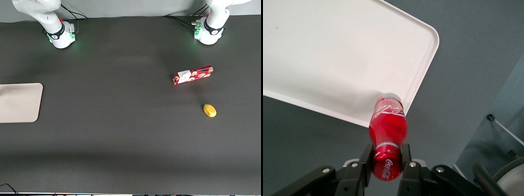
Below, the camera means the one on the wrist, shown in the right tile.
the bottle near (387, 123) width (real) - 1.5 in
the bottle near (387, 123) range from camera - 6.5 in
